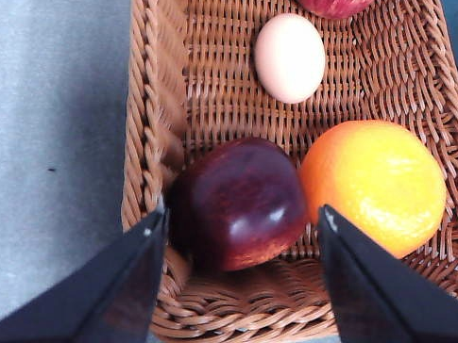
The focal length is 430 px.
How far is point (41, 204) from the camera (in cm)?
23.2
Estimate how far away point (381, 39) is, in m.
0.307
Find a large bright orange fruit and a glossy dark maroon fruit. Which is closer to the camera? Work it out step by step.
Large bright orange fruit: pixel (370, 169), depth ≈ 21.8 cm
Glossy dark maroon fruit: pixel (238, 206), depth ≈ 19.0 cm
Comparison: 19.0 < 21.8
Closer to the camera: glossy dark maroon fruit
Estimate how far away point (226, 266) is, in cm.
19.6
